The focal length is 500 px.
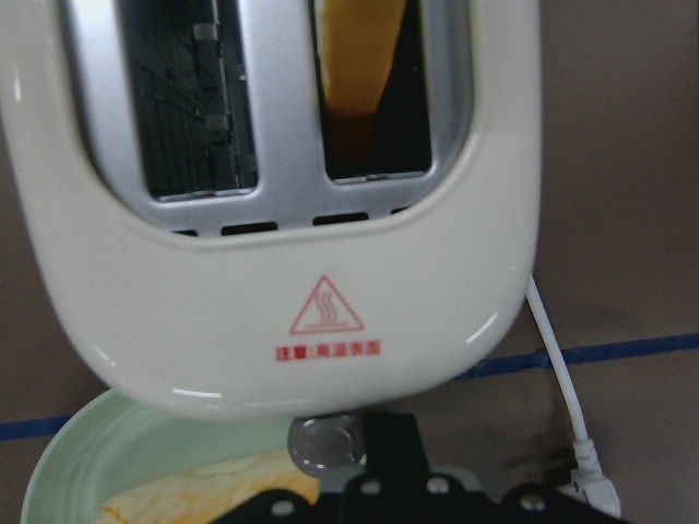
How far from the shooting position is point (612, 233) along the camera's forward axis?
0.964ft

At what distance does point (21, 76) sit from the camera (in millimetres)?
110

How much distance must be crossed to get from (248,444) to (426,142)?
220mm

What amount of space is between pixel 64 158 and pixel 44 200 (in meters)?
0.011

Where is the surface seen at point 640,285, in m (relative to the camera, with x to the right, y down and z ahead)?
(0.169, 0.016, 0.299)

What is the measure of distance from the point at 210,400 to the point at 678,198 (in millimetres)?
291

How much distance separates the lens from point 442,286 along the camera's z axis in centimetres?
12.3

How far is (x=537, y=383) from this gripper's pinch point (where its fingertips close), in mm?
172

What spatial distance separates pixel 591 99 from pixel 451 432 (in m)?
0.208

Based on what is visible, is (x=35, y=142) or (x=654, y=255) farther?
(x=654, y=255)

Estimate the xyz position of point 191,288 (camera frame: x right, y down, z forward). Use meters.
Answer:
(-0.039, 0.007, 0.119)

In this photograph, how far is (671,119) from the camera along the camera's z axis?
0.947 feet

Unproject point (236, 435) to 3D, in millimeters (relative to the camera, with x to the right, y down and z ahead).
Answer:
(-67, 99, 282)

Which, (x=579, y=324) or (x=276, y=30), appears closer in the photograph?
(x=276, y=30)

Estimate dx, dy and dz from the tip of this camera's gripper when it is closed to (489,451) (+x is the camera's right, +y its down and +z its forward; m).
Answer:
(0.070, 0.056, 0.144)

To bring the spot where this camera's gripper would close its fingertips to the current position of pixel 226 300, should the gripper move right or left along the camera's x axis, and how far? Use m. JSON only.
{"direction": "left", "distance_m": 0.041}

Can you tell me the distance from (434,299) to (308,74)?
61 millimetres

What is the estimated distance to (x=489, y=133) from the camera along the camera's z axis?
4.70 inches

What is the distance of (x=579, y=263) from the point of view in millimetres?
294

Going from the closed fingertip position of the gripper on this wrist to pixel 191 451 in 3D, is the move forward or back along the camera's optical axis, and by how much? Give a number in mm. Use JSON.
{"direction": "forward", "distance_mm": 121}

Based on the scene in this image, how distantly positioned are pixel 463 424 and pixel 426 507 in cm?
20.5

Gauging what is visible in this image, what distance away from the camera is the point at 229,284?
11.9cm

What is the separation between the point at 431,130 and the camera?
0.122 metres

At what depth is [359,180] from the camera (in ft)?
0.412

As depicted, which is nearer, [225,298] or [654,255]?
[225,298]
